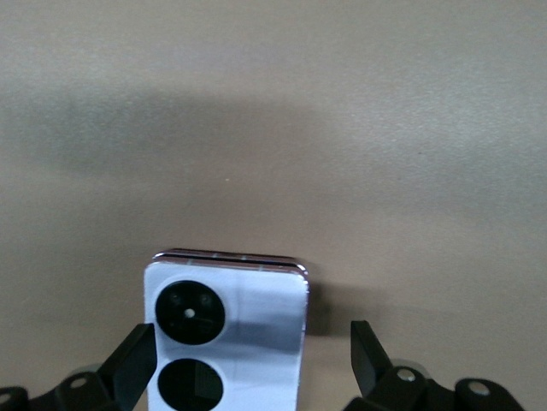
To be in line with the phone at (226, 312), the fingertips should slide 11 millimeters left.
